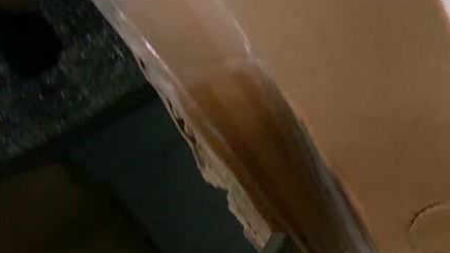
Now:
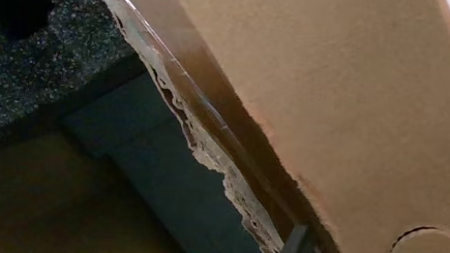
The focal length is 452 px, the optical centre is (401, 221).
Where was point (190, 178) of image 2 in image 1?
[189, 199]
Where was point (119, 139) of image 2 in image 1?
[120, 167]
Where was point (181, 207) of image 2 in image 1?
[178, 230]
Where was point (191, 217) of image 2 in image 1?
[188, 239]
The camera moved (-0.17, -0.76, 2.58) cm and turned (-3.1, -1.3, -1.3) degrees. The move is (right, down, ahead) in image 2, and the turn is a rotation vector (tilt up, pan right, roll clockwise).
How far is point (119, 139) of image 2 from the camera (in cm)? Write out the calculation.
In image 1: (120, 167)
Lens distortion: small
Without the rotation = (120, 167) rotated by (3.1, 1.3, 1.3) degrees = (133, 137)
Shift in x = 133 - 119 = 14 px
Pixels from centre = 133 - 401 = -268 px
Depth = (focal length * move right - pixels from centre * move ahead) / shift = (452 * (-0.17) - (-268) * 2.58) / 14 = (-76.84 - (-691.44)) / 14 = 614.6 / 14 = 43.9 cm
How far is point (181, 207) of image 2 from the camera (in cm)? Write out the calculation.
In image 1: (178, 230)
Lens distortion: small
Without the rotation = (178, 230) rotated by (3.1, 1.3, 1.3) degrees = (191, 201)
Shift in x = 191 - 181 = 10 px
Pixels from centre = 191 - 401 = -210 px
Depth = (focal length * move right - pixels from centre * move ahead) / shift = (452 * (-0.17) - (-210) * 2.58) / 10 = (-76.84 - (-541.8)) / 10 = 464.96 / 10 = 46.5 cm
